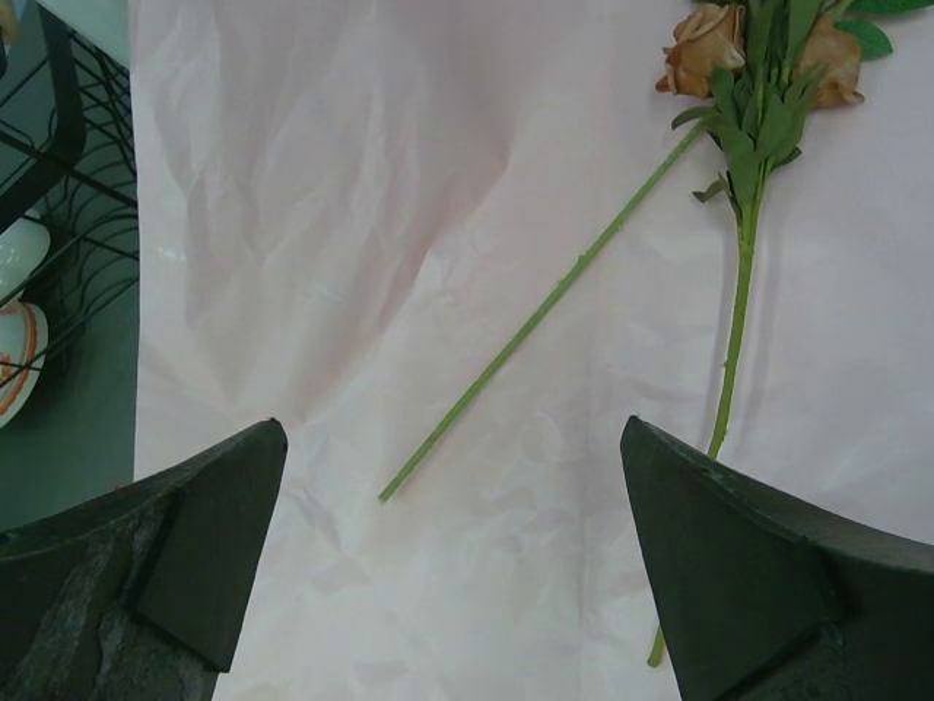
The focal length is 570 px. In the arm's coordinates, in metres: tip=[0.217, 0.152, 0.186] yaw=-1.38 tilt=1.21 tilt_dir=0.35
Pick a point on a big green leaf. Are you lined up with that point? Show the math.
Big green leaf: pixel (873, 40)
Going straight down, the gripper lands at: (581, 485)
Offset right in the image ≈ 0.170 m
Offset up in the image ≈ 0.225 m
Image right, in the arm's axes = (cos(yaw), sin(yaw)) = (cos(-1.38), sin(-1.38)) = (0.190, -0.982)
Image up, in the arm's axes = (-sin(yaw), cos(yaw)) = (0.982, 0.190)
Move = offset right × image right + offset up × image up = 0.170 × (0.190, -0.982) + 0.225 × (0.982, 0.190) = (0.253, -0.124) m
New position = tip + move = (0.217, 0.152) + (0.253, -0.124) = (0.470, 0.028) m
Length of the move = √(0.253² + (-0.124)²) = 0.282 m
Lined up (within 0.02 m)? 0.282 ≥ 0.02, so no
